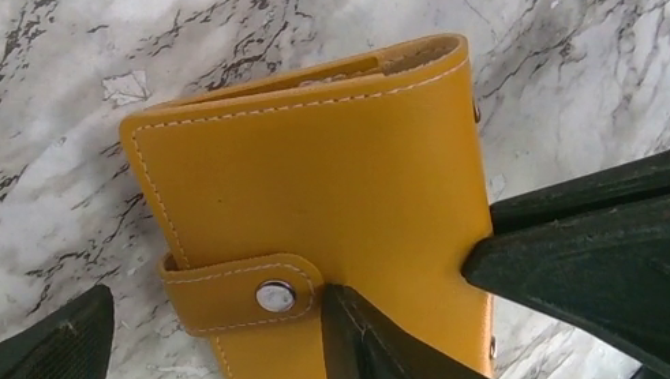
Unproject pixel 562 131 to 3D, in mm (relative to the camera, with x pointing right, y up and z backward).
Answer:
(85, 21, -240)

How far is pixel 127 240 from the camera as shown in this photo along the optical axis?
15.2 cm

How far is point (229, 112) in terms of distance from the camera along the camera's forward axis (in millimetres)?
121

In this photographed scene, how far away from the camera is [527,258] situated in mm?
137

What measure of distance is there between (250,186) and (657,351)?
97mm

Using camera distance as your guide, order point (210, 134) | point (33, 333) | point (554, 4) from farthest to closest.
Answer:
1. point (554, 4)
2. point (210, 134)
3. point (33, 333)

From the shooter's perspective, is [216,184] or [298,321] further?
[298,321]

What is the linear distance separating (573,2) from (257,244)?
0.154 metres

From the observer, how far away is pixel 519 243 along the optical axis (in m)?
0.137

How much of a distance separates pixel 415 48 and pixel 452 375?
2.95 inches

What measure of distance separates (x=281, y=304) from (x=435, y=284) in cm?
3.7

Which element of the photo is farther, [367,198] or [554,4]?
[554,4]

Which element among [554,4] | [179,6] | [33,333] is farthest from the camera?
[554,4]

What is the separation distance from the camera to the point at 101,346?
0.125 meters

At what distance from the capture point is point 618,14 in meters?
0.240

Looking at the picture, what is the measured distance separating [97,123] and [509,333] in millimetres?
190

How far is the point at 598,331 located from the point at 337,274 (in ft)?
0.198

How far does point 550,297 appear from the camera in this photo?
0.143m

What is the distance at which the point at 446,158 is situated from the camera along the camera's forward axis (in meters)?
0.128

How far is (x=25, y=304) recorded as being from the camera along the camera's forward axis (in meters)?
0.140

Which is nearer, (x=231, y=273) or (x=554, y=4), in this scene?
(x=231, y=273)

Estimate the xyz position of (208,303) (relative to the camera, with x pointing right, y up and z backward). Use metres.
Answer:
(-0.032, -0.029, -0.145)

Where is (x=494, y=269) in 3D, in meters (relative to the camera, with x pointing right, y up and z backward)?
(0.036, -0.019, -0.141)
